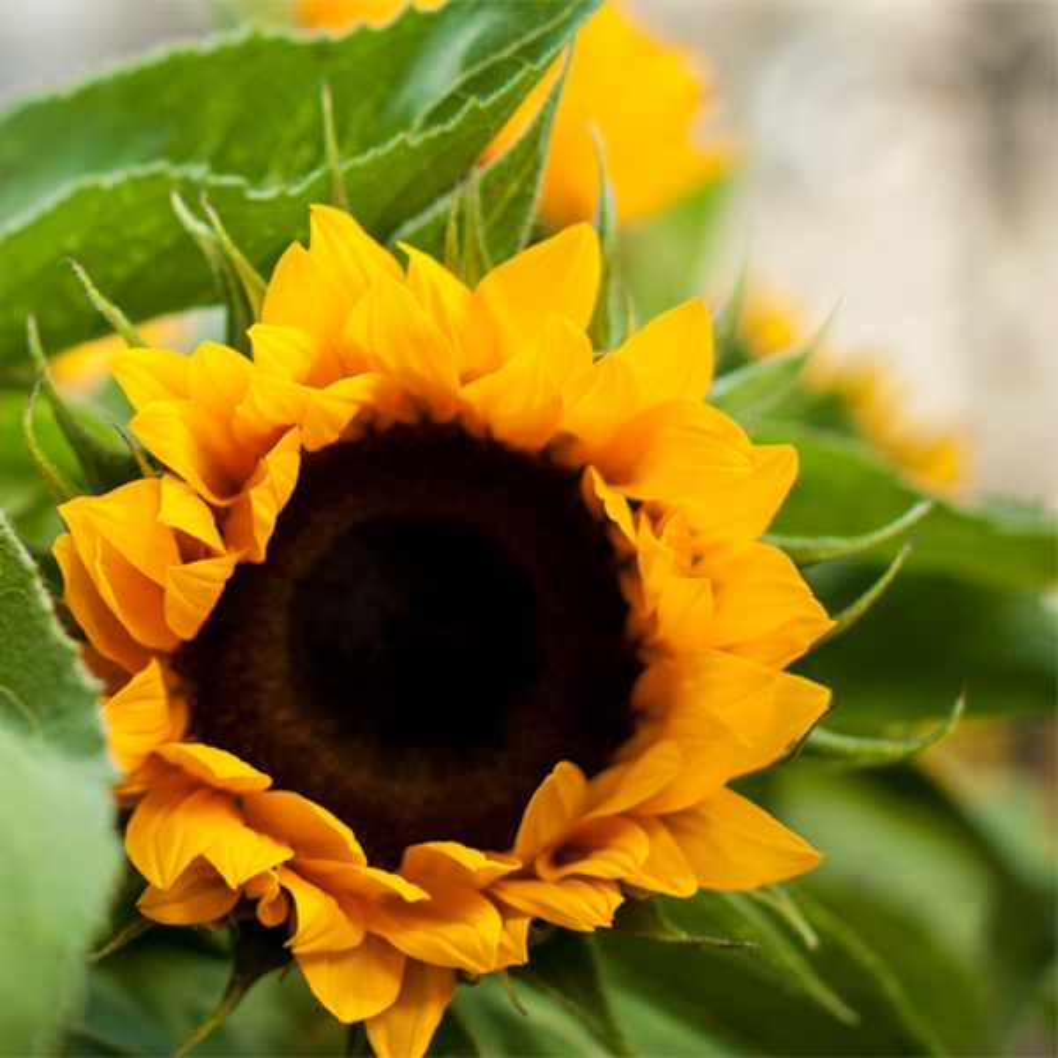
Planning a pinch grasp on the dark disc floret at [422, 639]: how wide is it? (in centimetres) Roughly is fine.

7 centimetres

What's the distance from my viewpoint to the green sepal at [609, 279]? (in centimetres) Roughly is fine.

37 centimetres

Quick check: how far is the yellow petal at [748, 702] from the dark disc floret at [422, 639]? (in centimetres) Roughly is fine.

7 centimetres

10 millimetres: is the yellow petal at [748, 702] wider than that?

Yes

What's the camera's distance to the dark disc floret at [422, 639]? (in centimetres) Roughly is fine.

39 centimetres

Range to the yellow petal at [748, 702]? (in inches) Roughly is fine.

13 inches

